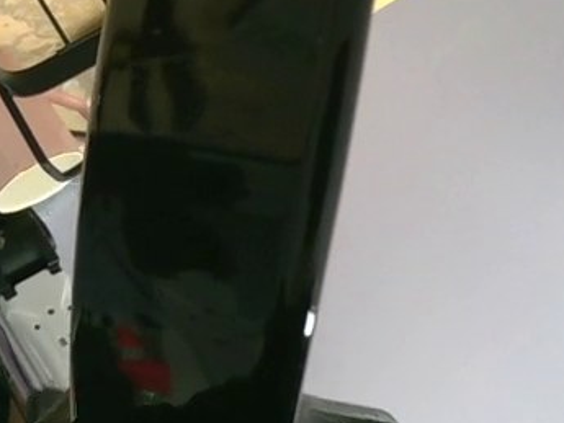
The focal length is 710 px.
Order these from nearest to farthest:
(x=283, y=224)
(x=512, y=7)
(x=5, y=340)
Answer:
(x=283, y=224)
(x=512, y=7)
(x=5, y=340)

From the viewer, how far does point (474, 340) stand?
845 millimetres

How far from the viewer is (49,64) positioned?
33.1cm

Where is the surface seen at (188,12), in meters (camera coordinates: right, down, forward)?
(-0.009, -0.019, 0.066)

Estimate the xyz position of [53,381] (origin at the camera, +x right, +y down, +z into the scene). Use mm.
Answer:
(-312, 232, 923)

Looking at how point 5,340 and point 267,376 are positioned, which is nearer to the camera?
point 267,376

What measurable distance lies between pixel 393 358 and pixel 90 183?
2.725 ft

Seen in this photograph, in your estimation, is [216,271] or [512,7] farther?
[512,7]

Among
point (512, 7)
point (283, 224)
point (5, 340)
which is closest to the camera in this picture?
point (283, 224)

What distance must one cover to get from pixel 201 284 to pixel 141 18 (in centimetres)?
2.7

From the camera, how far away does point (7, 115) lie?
51.5 centimetres

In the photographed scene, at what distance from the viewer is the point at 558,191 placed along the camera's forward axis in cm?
81.8

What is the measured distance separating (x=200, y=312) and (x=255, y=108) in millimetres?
20

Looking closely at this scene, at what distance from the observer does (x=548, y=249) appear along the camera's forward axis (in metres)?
0.823

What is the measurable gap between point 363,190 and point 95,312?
804 mm

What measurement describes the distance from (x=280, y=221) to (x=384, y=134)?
31.82 inches

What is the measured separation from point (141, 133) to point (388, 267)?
0.811 metres

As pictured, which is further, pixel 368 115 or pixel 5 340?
pixel 5 340

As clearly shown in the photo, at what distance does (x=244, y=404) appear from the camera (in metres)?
0.066

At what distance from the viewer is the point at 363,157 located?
864 millimetres

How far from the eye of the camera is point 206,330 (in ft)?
0.219

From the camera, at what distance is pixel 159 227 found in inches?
2.66

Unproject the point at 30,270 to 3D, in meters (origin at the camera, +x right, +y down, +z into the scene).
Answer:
(-0.232, 0.054, 0.625)
